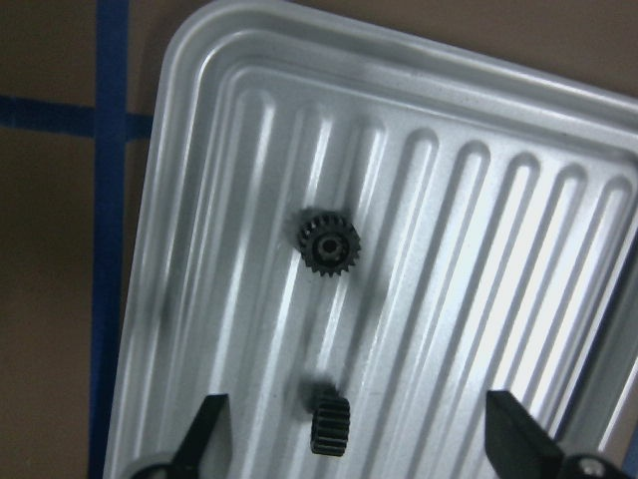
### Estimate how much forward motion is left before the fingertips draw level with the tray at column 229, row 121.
0.007 meters.

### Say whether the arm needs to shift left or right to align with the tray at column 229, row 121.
Left.

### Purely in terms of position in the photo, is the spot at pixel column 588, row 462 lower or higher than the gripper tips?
Lower.

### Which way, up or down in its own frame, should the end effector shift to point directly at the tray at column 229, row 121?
Up.

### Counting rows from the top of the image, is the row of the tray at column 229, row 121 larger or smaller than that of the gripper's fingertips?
Smaller.

